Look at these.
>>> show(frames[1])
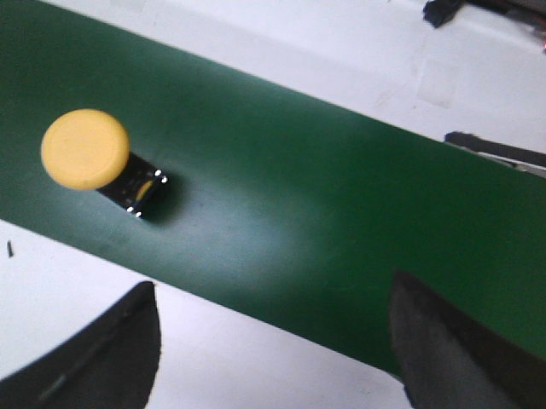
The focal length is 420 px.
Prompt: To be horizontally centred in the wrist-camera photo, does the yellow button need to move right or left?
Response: Right.

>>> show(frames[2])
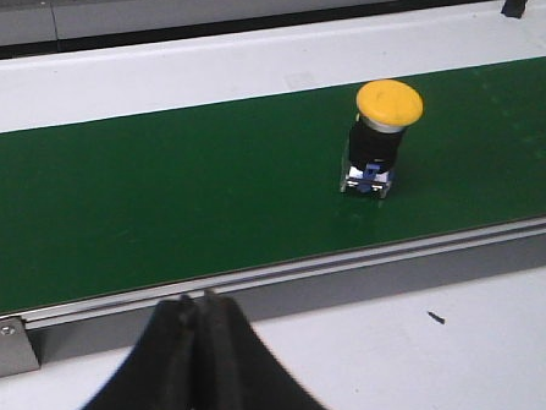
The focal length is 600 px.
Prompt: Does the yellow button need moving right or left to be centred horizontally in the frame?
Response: Left.

